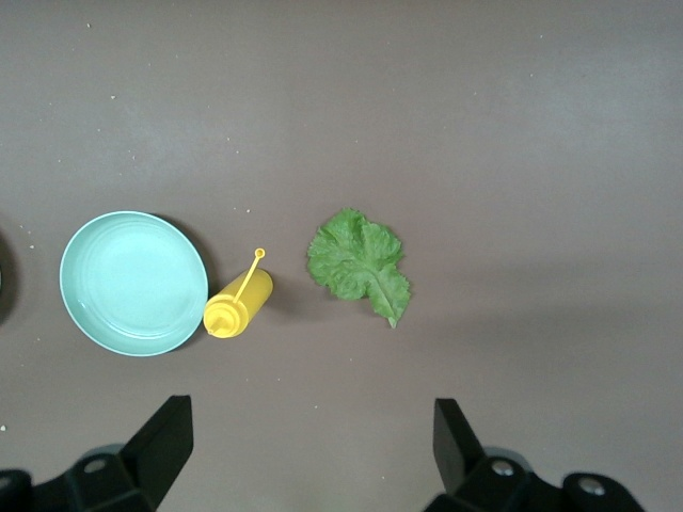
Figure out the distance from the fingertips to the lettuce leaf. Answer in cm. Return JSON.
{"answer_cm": 38.6}
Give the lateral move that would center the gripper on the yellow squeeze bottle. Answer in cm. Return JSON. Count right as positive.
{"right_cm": -9.6}
